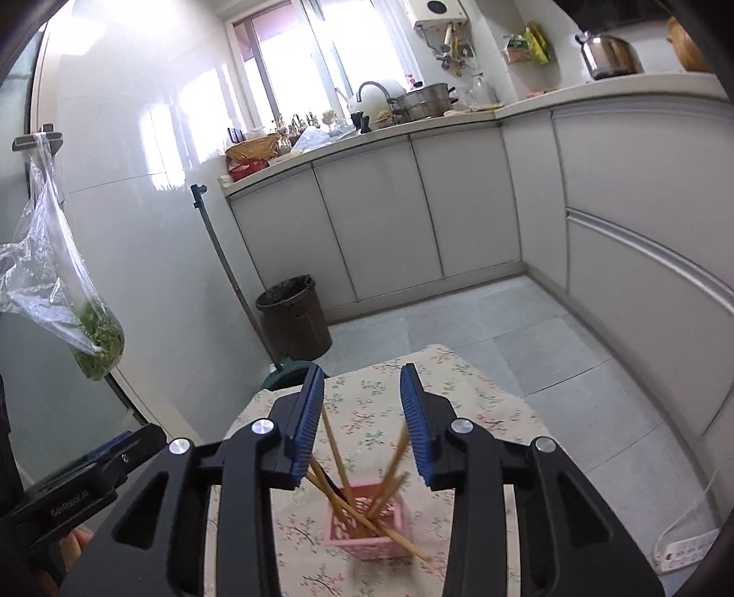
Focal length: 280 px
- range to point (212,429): 68cm
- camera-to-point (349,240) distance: 117cm
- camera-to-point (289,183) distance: 106cm
